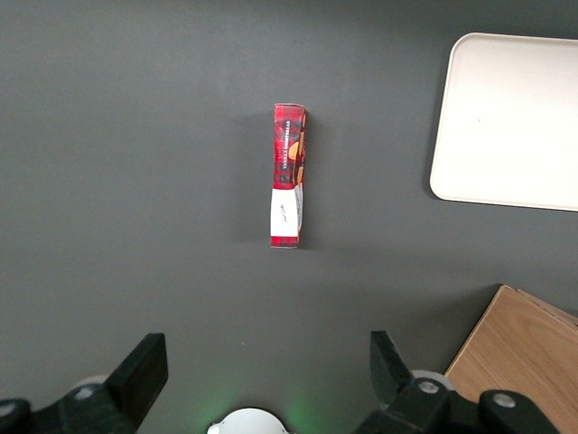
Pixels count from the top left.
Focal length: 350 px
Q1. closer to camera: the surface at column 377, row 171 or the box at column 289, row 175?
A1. The closer one is the box at column 289, row 175.

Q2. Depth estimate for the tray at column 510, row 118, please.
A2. Maybe 575 millimeters.

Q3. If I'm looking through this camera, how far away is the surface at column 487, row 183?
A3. It's 600 millimeters away.

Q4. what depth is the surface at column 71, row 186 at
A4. About 635 millimeters from the camera.

